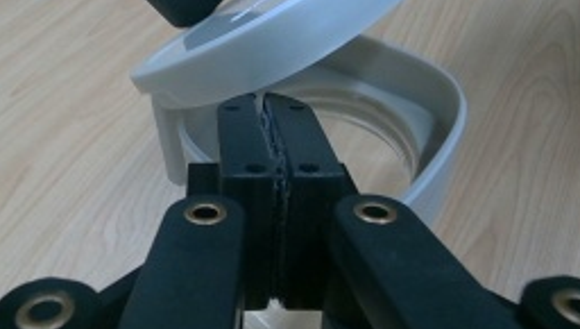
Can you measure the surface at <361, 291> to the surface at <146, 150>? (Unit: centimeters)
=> About 22.8 centimeters.
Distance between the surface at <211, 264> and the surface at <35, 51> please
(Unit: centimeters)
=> It's about 34.8 centimeters.
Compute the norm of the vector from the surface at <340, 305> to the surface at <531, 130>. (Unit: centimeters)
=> Roughly 23.7 centimeters.
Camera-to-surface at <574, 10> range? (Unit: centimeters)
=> The surface at <574, 10> sits about 35.5 centimeters away.
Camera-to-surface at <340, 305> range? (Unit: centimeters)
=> Approximately 8.3 centimeters.
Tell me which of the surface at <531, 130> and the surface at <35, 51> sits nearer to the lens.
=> It's the surface at <531, 130>.
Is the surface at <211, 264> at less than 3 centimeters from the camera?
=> No
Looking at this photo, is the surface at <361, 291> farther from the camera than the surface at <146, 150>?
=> No
